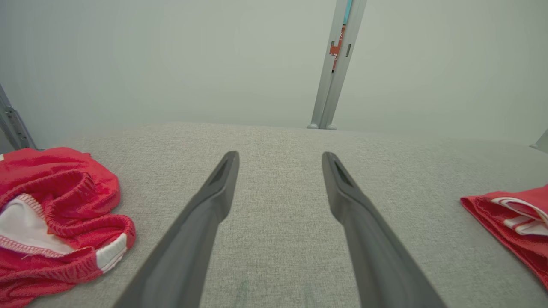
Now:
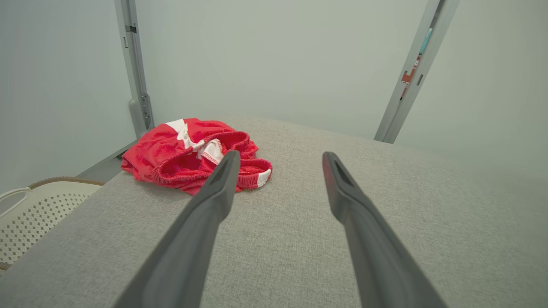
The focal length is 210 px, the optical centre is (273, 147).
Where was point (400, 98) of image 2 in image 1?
[332, 72]
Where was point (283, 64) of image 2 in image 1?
[188, 45]
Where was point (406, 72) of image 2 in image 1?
[334, 43]
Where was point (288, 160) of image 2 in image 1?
[179, 194]
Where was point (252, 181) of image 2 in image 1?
[85, 269]
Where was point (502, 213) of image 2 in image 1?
[460, 207]
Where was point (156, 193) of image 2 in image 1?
out of view
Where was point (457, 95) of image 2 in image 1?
[386, 63]
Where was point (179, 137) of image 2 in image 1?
out of view
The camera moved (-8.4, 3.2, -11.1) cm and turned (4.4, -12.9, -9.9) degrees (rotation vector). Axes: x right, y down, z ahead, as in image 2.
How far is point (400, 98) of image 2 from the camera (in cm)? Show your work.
Same point in image 1: (332, 72)
Lens distortion: small
With the camera's turn undone = (332, 72) rotated by (-4.4, 12.9, 9.9) degrees = (397, 99)
Shift in x = 397 - 400 = -3 px, too small to triangulate
Depth: about 70.3 cm
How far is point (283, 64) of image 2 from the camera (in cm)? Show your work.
Same point in image 1: (188, 45)
Lens distortion: small
With the camera's turn undone = (188, 45) rotated by (-4.4, 12.9, 9.9) degrees = (256, 61)
Shift in x = 256 - 283 = -27 px
Pixels from centre = 256 - 273 = -17 px
Depth = (focal length * move right - pixels from centre * move ahead) / shift = (210 * (-8.4) - (-17) * (-11.1)) / (-27) = (-1764 - 188.7) / (-27) = -1952.7 / (-27) = 72.3 cm
